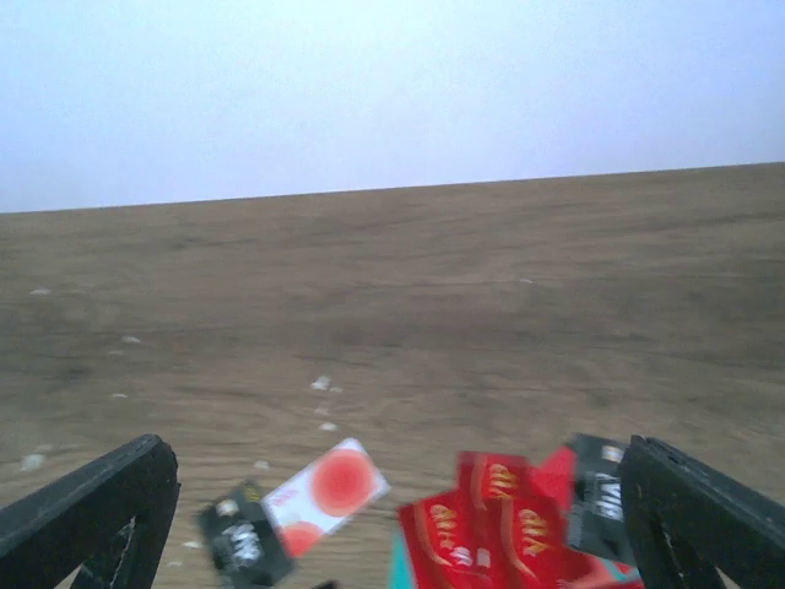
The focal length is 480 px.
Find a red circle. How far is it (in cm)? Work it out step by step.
Location: (341, 484)
Opposite edges: (318, 506), (367, 456)
Size in pixels = sqrt((367 - 318)^2 + (506 - 456)^2) = 70 px
True size ≈ 5.4 cm
Distance = focal length * true size / size in pixels = 480 * 5.4 / 70 = 37.0 cm
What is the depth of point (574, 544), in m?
0.325
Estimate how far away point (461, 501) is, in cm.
35.8
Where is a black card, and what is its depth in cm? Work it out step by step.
Location: (595, 530)
Opposite edges: (601, 438), (601, 557)
Size in pixels = 557 - 438 = 119 px
True size ≈ 8.4 cm
Distance = focal length * true size / size in pixels = 480 * 8.4 / 119 = 33.9 cm
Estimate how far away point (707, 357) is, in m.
0.401
